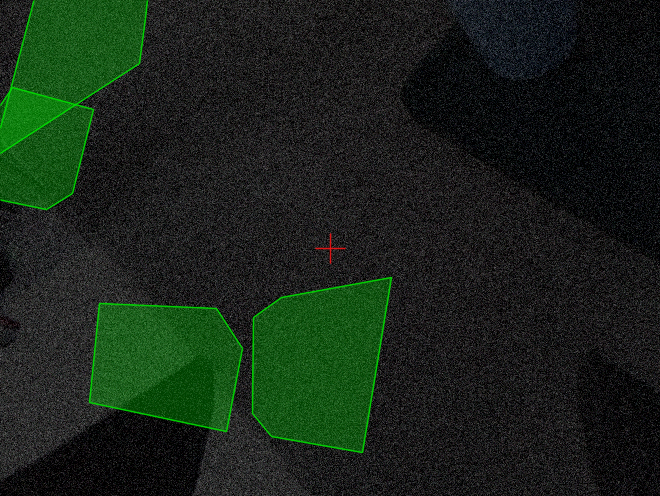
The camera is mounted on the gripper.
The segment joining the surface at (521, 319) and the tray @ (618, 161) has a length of 99 mm.
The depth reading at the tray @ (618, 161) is 362 mm.
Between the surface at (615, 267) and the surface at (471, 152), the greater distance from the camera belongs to the surface at (471, 152).
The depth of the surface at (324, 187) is 457 mm.
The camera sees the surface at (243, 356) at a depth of 424 mm.
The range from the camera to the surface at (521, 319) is 353 mm.
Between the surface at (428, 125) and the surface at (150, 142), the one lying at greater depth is the surface at (150, 142).
